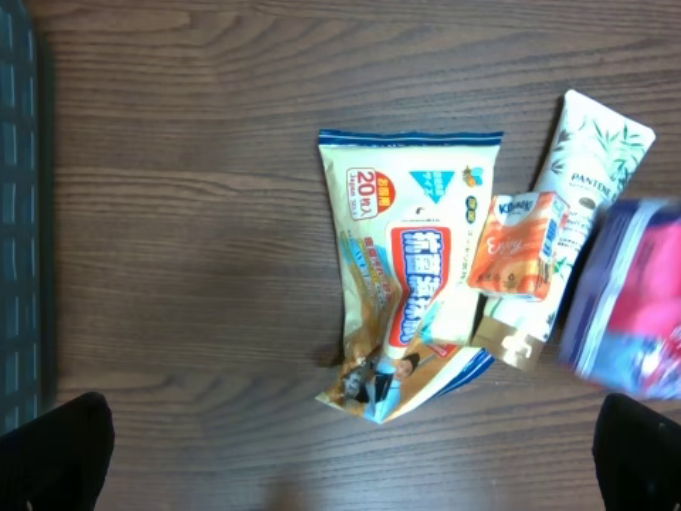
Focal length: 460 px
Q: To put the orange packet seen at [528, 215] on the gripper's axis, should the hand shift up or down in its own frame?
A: Down
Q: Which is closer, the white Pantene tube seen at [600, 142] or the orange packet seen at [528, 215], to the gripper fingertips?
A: The orange packet
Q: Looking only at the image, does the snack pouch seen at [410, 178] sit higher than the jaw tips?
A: Yes
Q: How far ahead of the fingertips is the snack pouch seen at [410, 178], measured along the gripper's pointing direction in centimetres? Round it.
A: 25 cm
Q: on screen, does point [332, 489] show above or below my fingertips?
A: Below
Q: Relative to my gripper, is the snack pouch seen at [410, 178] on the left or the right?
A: Right
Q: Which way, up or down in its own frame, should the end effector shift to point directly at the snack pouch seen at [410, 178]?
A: Down
